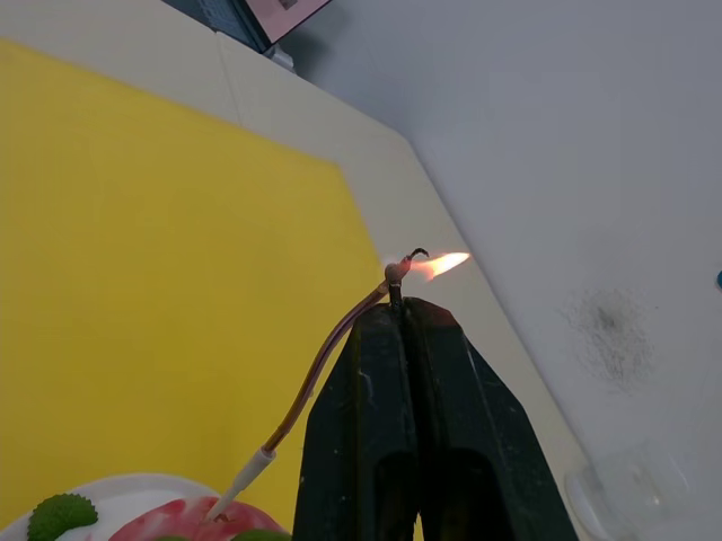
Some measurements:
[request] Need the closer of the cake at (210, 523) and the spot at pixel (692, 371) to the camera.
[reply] the cake at (210, 523)
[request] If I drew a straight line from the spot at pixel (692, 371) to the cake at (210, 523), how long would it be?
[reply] about 52.7 centimetres
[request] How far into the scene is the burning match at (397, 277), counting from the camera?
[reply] about 11.9 centimetres
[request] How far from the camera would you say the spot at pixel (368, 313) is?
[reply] about 8.5 centimetres
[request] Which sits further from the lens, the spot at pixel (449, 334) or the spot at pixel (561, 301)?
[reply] the spot at pixel (561, 301)
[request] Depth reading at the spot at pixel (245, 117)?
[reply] about 45.1 centimetres
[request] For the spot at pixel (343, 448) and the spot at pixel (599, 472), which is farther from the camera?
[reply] the spot at pixel (599, 472)
